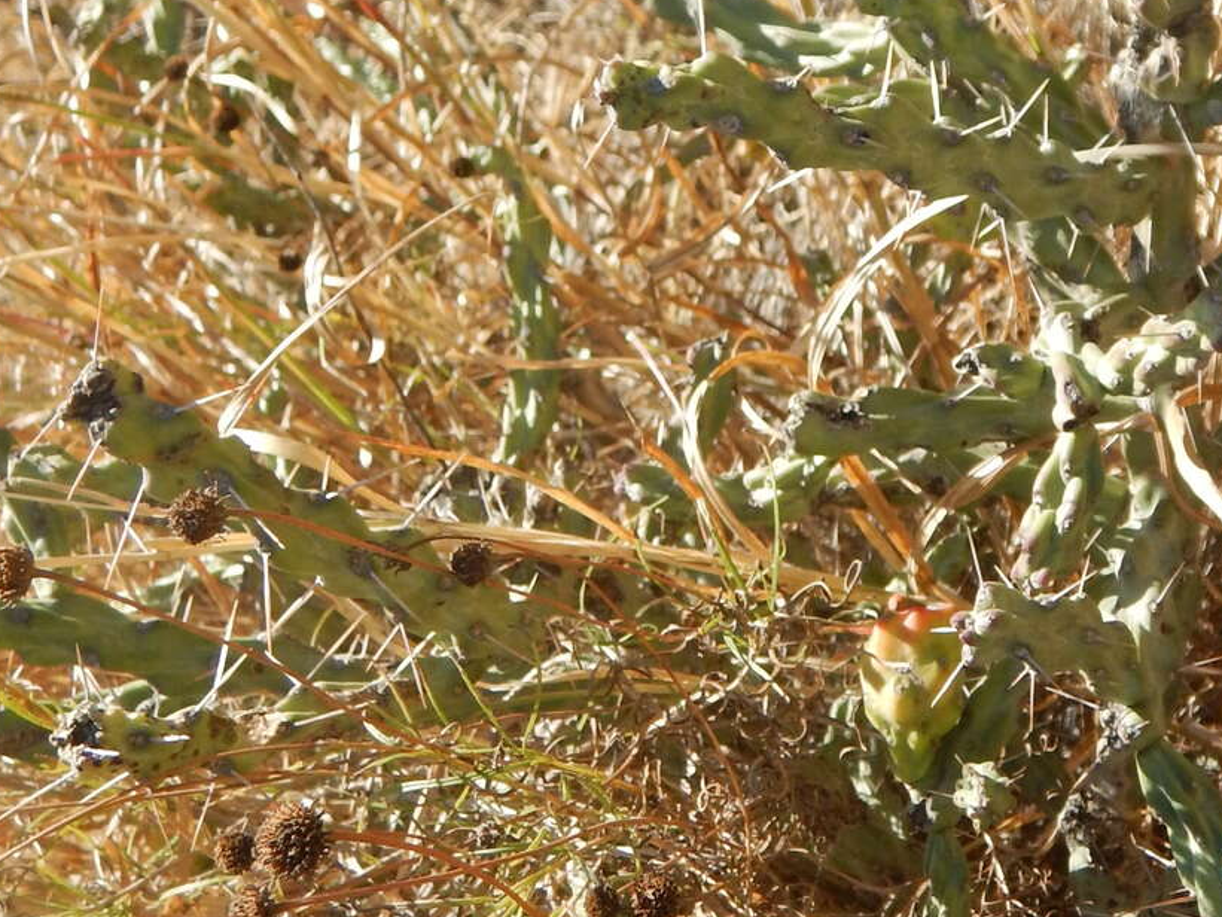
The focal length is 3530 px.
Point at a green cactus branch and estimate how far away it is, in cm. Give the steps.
Location: (884, 139)
Endpoints: (611, 78), (1152, 200)
Size in pixels = sqrt((1152 - 611)**2 + (200 - 78)**2) = 555 px
Real size ~ 11.4 cm
Depth = focal length * real size / size in pixels = 3530 * 11.4 / 555 = 72.5 cm
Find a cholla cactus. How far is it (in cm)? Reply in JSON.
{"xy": [1018, 462], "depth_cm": 80.1}
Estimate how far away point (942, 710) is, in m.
0.762
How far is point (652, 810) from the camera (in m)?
0.818
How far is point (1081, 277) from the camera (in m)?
0.765
